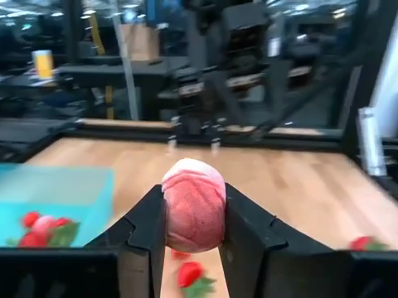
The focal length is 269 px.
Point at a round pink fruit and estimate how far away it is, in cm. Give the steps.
Pixel: (193, 203)
Opposite edges: (191, 159), (199, 252)
Apparent size = sqrt((199 - 191)**2 + (252 - 159)**2) = 93 px
Real size ~ 3.2 cm
Distance from the camera = focal length * real size / apparent size = 269 * 3.2 / 93 = 9.3 cm
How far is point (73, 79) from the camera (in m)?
1.090
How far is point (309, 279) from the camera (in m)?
0.046
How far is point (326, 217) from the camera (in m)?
0.407
